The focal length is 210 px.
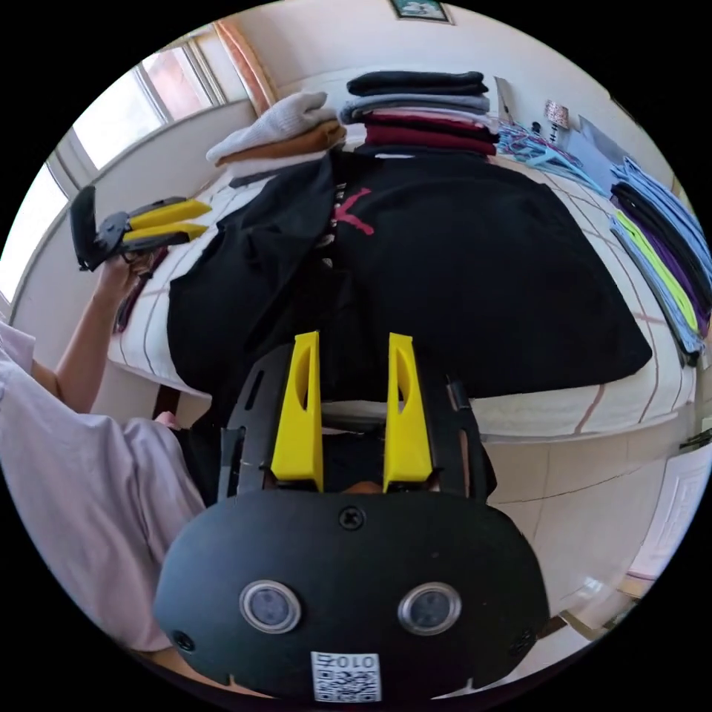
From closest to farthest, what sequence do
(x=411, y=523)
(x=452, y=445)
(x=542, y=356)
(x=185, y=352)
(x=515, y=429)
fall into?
(x=411, y=523)
(x=452, y=445)
(x=542, y=356)
(x=515, y=429)
(x=185, y=352)

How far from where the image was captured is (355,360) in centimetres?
15.0

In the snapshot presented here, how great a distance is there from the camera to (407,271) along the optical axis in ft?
0.530

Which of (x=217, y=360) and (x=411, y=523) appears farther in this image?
(x=217, y=360)

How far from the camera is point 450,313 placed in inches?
5.72

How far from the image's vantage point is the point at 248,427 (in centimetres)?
7.0

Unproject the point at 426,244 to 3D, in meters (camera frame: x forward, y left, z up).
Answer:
(0.168, -0.065, 0.110)

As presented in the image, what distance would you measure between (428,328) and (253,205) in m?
0.324

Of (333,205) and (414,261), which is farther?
(333,205)

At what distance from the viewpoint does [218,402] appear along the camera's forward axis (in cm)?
20.1

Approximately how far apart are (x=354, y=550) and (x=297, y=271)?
0.627ft

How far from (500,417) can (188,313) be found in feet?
1.168

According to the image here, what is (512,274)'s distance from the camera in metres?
0.144

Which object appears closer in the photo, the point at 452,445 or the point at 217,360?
the point at 452,445

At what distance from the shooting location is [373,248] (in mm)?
176

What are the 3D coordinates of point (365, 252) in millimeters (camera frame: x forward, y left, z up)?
(175, -8, 101)

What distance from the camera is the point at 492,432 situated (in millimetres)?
167

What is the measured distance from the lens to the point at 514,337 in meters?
0.131

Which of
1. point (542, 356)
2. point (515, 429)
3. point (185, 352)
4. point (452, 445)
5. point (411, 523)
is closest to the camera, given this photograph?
point (411, 523)

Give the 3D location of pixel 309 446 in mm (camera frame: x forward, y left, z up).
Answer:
(66, 16, -28)

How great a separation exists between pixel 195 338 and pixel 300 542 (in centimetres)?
24.5

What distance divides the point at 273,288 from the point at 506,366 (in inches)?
8.10

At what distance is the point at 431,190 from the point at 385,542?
31.7 centimetres
